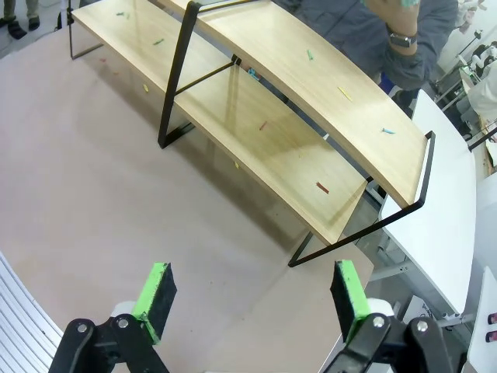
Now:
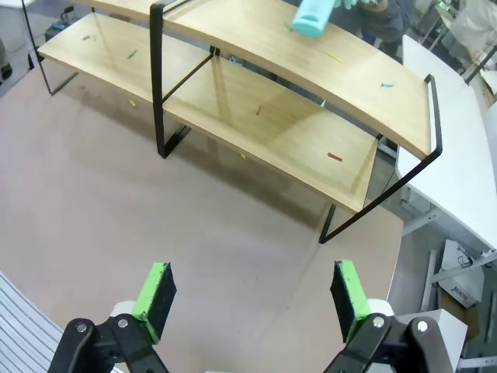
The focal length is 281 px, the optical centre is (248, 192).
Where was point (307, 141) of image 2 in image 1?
[301, 166]
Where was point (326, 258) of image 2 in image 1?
[292, 281]
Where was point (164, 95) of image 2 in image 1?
[178, 89]
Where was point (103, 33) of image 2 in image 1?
[137, 14]
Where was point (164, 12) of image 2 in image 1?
[199, 11]
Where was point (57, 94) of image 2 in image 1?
[78, 60]
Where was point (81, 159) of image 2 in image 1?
[84, 128]
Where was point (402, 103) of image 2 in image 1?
[398, 152]
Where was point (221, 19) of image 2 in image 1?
[251, 32]
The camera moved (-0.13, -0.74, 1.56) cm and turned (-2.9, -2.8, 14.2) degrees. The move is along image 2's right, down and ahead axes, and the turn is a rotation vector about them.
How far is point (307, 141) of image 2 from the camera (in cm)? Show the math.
In image 1: (301, 166)
Lens distortion: small
Corrected for the turn = (301, 166) rotated by (2.9, 2.8, -14.2) degrees = (306, 137)
Shift in y = 137 - 141 = -4 px, too small to triangulate
Estimated depth ≈ 49.5 cm
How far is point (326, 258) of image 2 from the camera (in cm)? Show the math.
In image 1: (292, 281)
Lens distortion: small
Corrected for the turn = (292, 281) rotated by (2.9, 2.8, -14.2) degrees = (324, 252)
Shift in y = 252 - 258 = -6 px, too small to triangulate
Estimated depth ≈ 57.8 cm
